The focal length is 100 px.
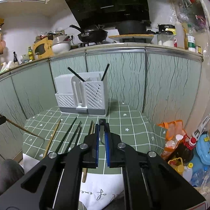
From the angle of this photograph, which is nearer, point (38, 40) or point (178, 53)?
point (178, 53)

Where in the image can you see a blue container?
(207,149)

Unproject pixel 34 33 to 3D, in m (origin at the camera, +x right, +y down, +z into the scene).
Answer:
(-1.055, -1.097, 0.911)

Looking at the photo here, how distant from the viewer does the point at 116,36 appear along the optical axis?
2.240ft

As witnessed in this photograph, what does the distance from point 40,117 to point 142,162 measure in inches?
20.87

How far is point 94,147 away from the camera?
0.08 meters

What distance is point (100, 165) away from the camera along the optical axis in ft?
0.80

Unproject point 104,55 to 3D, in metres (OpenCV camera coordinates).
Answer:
(0.000, -0.347, 0.643)

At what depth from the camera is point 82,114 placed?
0.45m

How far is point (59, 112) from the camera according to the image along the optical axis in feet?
1.60

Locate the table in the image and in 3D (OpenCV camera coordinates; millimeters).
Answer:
[134, 129], at (110, 92, 354)

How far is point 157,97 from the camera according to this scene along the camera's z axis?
0.63 metres

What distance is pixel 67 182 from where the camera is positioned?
1.53 inches

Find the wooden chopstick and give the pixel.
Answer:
[20,127]

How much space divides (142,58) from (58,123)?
0.61 m

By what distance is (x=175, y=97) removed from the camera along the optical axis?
0.58 meters

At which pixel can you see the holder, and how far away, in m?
(84,95), 0.408 m

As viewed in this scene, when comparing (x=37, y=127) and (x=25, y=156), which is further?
(x=37, y=127)

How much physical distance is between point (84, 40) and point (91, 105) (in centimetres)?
78.6

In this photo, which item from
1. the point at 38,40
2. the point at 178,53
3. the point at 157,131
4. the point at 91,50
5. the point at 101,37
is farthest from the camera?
the point at 38,40

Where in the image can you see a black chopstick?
(102, 129)

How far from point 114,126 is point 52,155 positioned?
330 mm
